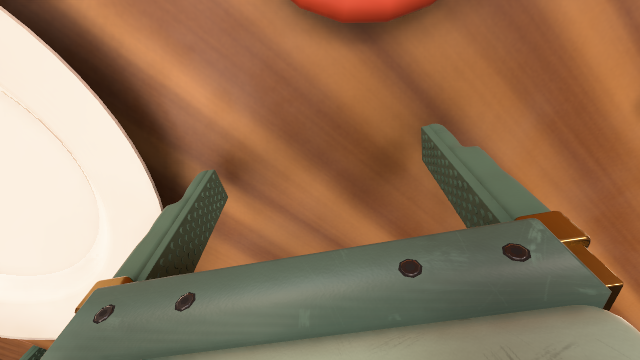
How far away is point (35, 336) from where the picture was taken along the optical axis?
21.8 cm

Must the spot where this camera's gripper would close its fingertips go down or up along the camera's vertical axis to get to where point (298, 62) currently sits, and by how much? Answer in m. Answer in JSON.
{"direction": "up", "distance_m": 0.051}

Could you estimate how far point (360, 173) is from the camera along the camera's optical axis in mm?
172

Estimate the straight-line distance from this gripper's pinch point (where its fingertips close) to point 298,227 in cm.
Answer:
5.9

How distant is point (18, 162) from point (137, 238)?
0.08 m

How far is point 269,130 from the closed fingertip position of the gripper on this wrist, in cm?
3.4

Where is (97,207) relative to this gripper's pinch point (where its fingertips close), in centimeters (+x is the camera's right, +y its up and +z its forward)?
(-14.0, -2.6, 2.5)

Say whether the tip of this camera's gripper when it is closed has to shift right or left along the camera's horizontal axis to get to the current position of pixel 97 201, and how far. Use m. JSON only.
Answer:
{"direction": "left", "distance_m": 0.135}

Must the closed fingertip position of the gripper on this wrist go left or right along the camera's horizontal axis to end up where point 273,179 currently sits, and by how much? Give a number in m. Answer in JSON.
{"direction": "left", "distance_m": 0.028}

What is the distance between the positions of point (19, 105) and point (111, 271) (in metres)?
0.11

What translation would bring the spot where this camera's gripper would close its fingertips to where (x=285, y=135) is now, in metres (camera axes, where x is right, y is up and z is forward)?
(-0.018, 0.017, 0.008)

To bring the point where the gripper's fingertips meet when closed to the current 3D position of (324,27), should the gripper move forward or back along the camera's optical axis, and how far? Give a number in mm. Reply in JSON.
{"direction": "back", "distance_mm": 19}

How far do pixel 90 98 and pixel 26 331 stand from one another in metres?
0.21

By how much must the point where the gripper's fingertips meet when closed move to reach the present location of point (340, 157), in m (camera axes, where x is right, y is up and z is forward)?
(0.014, 0.005, 0.014)

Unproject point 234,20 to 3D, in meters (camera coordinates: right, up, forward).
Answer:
(-0.041, 0.076, 0.132)

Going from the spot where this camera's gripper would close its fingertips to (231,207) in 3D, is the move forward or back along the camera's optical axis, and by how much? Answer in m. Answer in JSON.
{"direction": "forward", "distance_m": 0.032}

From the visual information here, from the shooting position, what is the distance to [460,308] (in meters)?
0.05

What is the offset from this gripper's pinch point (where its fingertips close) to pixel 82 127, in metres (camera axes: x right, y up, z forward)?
(-0.116, 0.017, -0.015)

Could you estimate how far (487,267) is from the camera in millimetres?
54

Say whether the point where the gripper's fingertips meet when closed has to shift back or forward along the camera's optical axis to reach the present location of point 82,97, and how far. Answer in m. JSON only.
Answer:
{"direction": "back", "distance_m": 0.023}
